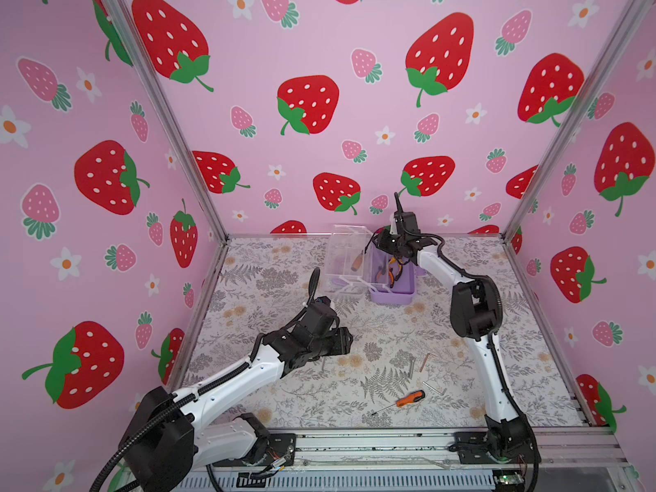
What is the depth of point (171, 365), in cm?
93.8
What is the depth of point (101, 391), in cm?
66.3
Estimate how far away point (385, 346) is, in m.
0.937
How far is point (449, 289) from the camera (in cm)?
71.7
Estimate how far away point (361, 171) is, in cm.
105.3
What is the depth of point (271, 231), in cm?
126.2
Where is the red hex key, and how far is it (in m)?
(422, 367), 0.894 m
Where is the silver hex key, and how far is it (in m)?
(428, 385), 0.857 m
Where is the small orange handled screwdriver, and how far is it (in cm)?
(420, 394), 82.5 cm
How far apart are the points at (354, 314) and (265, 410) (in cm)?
39.1
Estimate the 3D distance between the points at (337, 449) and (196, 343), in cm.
53.8
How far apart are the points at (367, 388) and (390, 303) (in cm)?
29.7
